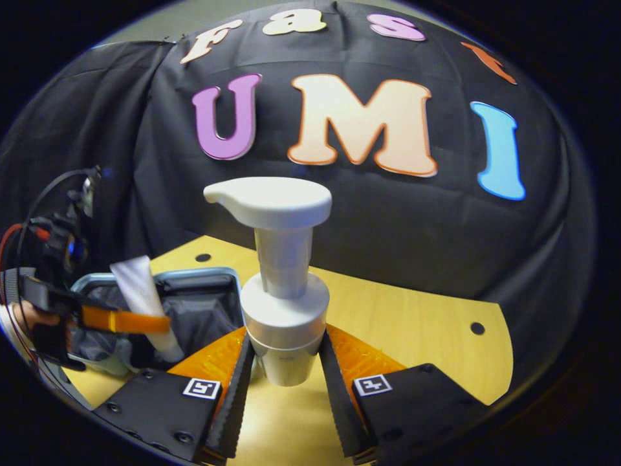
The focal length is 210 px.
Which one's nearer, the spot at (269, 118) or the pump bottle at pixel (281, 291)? The pump bottle at pixel (281, 291).
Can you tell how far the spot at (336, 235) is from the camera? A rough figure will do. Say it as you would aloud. Five hundred sixty-three millimetres.
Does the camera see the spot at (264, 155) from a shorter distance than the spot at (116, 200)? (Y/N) Y.
